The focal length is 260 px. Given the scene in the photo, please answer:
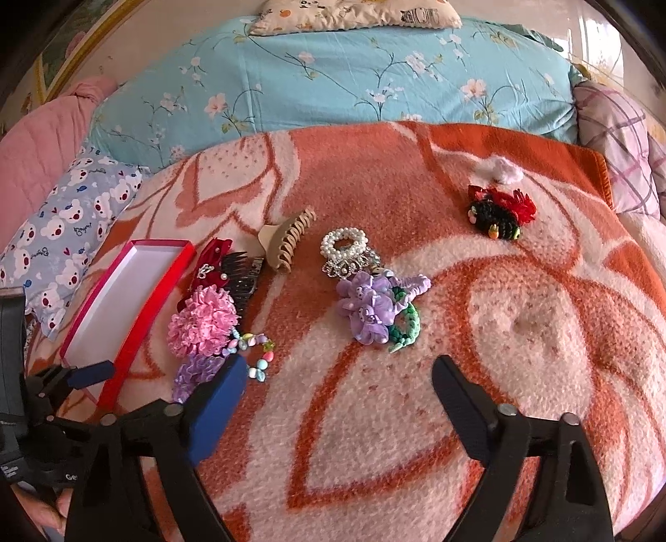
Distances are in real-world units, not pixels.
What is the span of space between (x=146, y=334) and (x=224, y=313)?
0.158m

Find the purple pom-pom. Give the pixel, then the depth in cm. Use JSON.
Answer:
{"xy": [196, 371], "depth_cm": 20.6}

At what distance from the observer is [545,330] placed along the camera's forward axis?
17.9 cm

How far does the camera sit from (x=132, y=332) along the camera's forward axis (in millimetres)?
258

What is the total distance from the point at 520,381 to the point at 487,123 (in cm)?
55.8

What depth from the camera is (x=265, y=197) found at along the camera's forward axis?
439mm

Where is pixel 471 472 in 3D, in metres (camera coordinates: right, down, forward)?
(0.089, 0.124, 0.120)

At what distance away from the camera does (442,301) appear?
230mm

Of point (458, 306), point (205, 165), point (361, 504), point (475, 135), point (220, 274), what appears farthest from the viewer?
point (205, 165)

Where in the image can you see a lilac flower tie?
[371,304]

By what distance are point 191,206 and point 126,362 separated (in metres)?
0.343

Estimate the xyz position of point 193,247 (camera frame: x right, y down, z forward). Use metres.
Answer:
(-0.229, -0.063, 0.360)

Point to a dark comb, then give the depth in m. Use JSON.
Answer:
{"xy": [246, 275], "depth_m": 0.338}

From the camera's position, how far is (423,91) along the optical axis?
1.345 feet

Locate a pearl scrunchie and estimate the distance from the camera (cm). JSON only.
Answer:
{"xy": [344, 242], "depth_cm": 31.8}

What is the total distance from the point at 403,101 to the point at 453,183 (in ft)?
0.843

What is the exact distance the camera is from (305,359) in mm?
220

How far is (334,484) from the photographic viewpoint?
0.138 meters

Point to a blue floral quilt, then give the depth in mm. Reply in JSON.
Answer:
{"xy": [333, 84], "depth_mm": 414}

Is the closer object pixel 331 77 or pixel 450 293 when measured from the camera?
pixel 450 293

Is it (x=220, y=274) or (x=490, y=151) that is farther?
(x=490, y=151)

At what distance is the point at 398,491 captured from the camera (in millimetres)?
125
